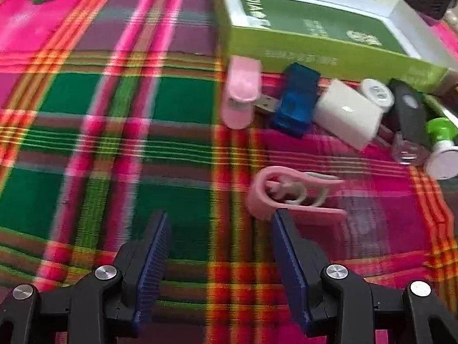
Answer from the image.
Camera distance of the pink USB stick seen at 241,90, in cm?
roughly 14.9 cm
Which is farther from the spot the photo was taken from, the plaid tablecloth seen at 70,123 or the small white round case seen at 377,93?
the small white round case
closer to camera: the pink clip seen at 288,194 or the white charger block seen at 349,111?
the pink clip
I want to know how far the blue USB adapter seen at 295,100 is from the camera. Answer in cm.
roughly 16.2 cm
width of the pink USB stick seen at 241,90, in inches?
roughly 0.8 in
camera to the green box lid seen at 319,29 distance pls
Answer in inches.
roughly 9.6 in
